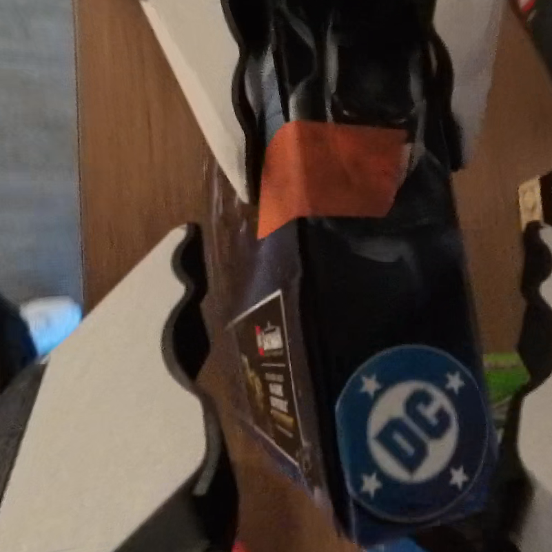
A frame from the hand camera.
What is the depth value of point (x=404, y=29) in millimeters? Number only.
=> 152
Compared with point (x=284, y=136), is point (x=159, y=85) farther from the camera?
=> yep
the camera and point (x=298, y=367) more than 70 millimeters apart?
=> yep
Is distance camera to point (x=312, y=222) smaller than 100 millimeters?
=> nope
